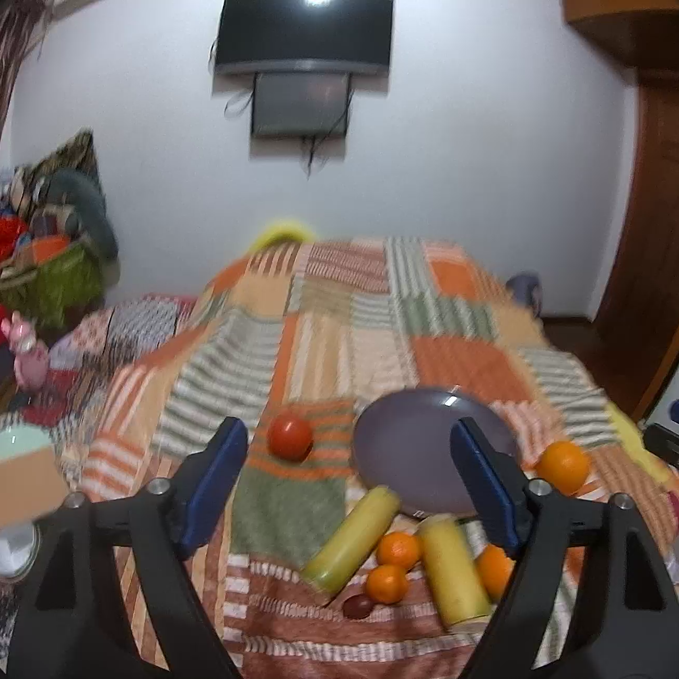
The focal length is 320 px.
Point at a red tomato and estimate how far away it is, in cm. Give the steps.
Position in the image: (290, 436)
Edges: (269, 426), (311, 447)
Apparent span = sqrt((311 - 269)^2 + (447 - 426)^2) = 47 px
Actual span: about 4.9 cm
Depth = focal length * actual span / apparent span = 320 * 4.9 / 47 = 33.4 cm
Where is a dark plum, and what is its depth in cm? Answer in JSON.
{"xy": [359, 606], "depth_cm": 17.1}
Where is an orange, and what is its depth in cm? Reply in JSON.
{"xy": [562, 466], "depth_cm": 26.0}
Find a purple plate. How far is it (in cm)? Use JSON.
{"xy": [418, 449], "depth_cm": 33.9}
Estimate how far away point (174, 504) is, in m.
0.07
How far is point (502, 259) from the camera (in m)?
1.59
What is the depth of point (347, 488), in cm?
28.8
